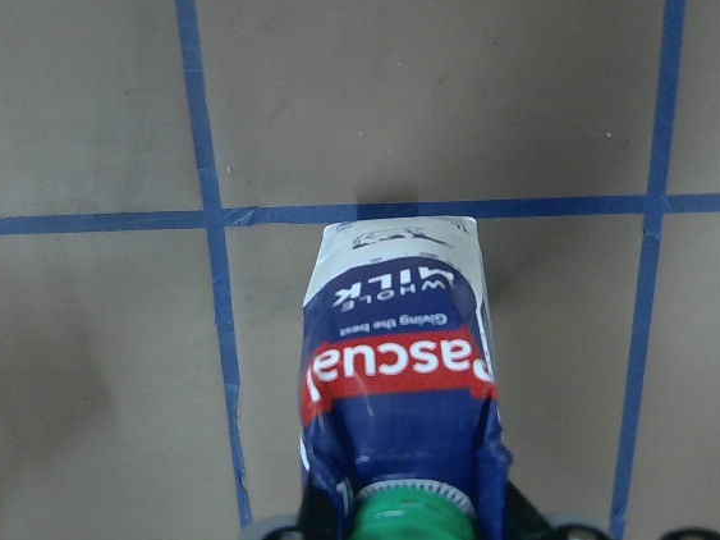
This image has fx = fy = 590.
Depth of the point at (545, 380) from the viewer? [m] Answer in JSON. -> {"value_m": 0.347}
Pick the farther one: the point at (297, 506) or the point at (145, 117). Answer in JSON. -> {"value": "point at (297, 506)"}
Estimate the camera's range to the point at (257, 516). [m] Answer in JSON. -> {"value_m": 0.384}
